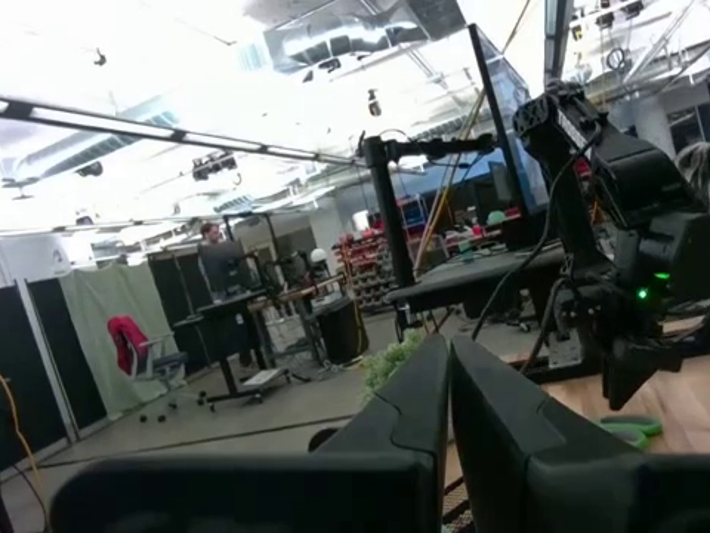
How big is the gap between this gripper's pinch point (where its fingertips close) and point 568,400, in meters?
0.606

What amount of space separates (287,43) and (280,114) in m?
1.037

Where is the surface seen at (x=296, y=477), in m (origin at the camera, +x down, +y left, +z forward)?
(0.015, 0.004, 0.035)

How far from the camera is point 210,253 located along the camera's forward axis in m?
4.281

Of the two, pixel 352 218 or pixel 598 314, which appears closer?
pixel 598 314

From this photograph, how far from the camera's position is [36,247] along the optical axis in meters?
4.382

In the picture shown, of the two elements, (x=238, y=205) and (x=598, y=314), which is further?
(x=238, y=205)

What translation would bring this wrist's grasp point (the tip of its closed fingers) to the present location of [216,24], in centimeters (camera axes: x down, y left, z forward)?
(-176.4, 100.8, 345.7)

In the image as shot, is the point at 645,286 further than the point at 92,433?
No

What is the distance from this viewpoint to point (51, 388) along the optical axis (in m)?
4.002

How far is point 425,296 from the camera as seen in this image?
116.5 cm

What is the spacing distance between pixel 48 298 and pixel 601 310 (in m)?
4.655

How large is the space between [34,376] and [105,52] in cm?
249.3

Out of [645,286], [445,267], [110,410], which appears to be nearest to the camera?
[645,286]

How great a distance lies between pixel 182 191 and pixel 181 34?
69.28 inches

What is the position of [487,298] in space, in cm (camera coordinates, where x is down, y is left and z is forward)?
(7.6, -31.8, 112.0)

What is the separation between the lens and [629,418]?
52.1cm

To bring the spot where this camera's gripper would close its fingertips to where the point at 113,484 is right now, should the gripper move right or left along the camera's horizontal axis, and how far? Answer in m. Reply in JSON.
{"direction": "left", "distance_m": 0.039}

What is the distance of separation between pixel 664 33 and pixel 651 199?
472.3cm

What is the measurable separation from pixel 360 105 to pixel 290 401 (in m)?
2.881

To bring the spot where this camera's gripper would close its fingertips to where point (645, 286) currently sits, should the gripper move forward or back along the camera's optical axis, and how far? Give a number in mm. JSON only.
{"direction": "forward", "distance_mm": 290}

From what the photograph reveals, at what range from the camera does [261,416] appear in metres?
3.422

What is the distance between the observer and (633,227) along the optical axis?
0.406 meters

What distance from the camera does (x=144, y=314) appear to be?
14.602ft

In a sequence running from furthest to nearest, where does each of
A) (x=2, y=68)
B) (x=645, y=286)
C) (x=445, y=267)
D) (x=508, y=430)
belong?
1. (x=2, y=68)
2. (x=445, y=267)
3. (x=645, y=286)
4. (x=508, y=430)

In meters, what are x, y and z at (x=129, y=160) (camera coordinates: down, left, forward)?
(-1.022, 2.164, 4.861)

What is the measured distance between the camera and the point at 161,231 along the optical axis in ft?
16.363
